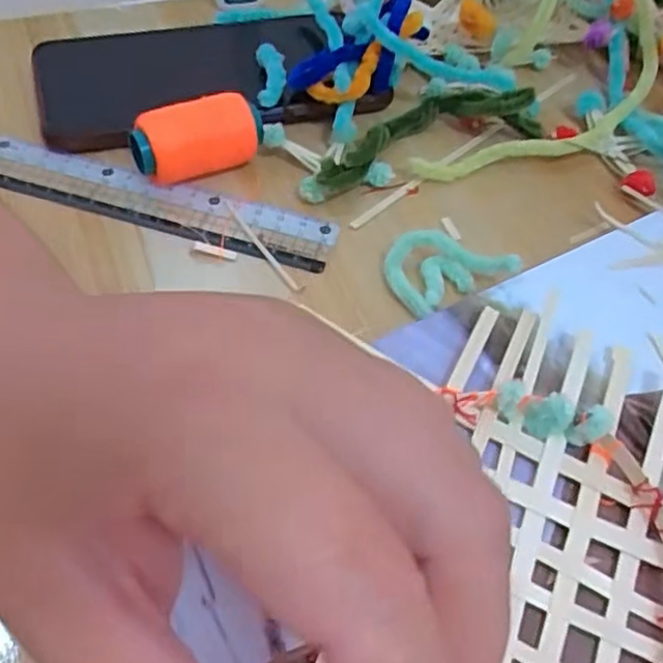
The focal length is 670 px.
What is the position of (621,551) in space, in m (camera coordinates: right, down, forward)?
(0.087, 0.066, 0.203)

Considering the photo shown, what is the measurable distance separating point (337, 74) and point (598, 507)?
0.215 m

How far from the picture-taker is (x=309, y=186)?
11.51 inches

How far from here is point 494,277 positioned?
268 millimetres

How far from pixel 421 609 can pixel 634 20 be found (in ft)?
1.209

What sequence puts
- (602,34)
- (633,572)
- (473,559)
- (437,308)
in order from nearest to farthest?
(473,559) → (633,572) → (437,308) → (602,34)

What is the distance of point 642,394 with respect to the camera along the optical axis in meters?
0.240

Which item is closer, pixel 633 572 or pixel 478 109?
pixel 633 572

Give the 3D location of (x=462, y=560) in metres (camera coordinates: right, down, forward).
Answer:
(0.020, 0.034, 0.101)

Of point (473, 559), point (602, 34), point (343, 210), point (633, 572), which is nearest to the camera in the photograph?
point (473, 559)

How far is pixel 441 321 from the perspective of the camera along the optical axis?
9.86 inches

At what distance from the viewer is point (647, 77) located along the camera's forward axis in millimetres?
361

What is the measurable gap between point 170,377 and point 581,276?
217mm

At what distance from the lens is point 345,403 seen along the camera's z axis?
10.5 centimetres

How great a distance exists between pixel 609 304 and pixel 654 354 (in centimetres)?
2.5

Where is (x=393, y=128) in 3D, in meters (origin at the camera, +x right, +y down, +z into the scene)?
(0.029, -0.097, 0.323)

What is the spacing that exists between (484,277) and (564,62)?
177 millimetres

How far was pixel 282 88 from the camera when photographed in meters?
0.320

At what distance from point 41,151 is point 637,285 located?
26.0 cm

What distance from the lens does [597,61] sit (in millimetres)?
380

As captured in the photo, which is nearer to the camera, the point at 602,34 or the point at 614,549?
the point at 614,549

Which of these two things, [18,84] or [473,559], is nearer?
[473,559]

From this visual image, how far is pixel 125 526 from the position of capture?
10.1 cm
